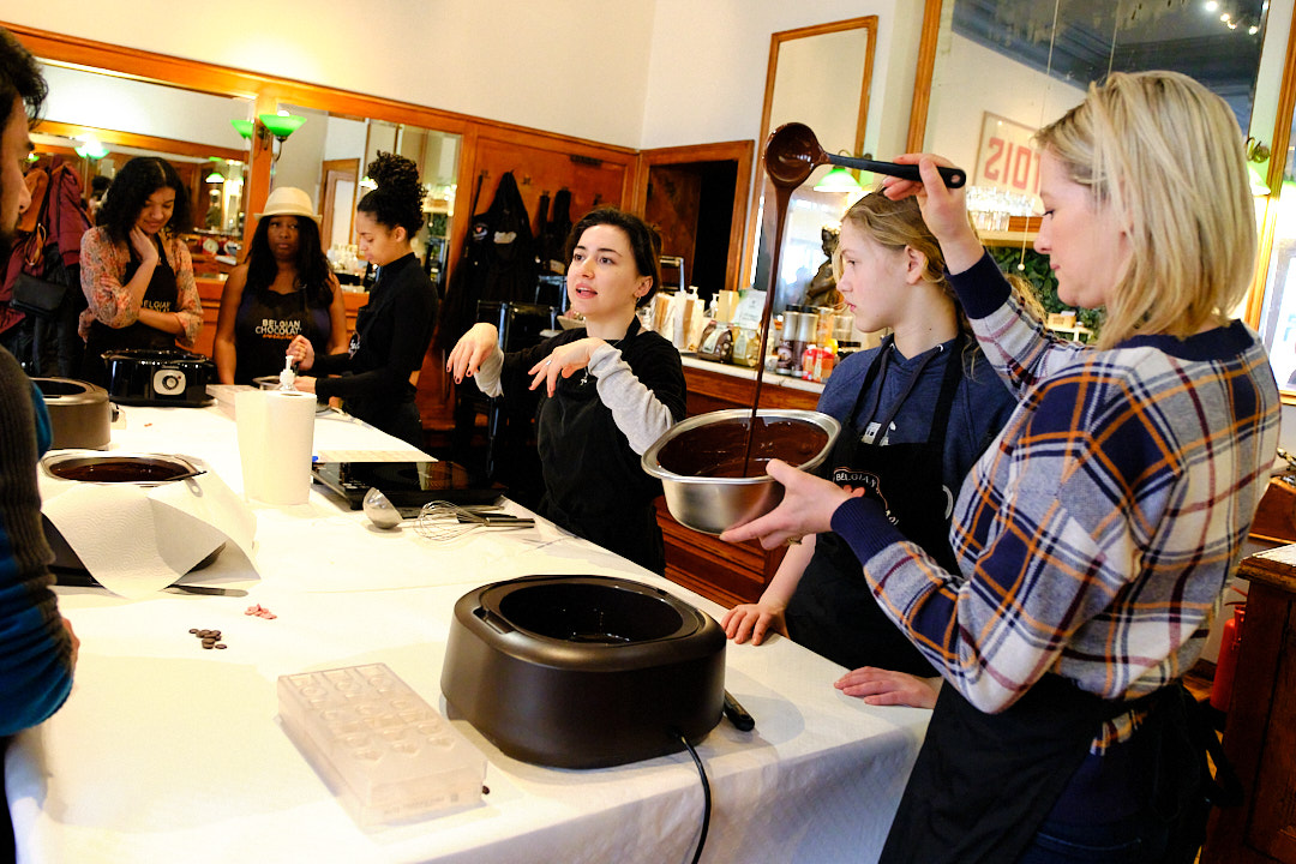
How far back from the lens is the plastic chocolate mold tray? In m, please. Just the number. 1.48
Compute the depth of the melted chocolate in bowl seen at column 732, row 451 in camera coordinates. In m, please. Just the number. 2.04
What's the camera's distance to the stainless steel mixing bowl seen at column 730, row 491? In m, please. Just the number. 1.71
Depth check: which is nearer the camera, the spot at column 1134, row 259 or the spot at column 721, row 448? spot at column 1134, row 259
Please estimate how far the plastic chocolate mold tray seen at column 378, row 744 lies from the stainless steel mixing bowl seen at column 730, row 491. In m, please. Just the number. 0.51
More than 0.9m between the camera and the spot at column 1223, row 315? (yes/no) yes
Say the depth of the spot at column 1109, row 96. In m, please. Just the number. 1.52
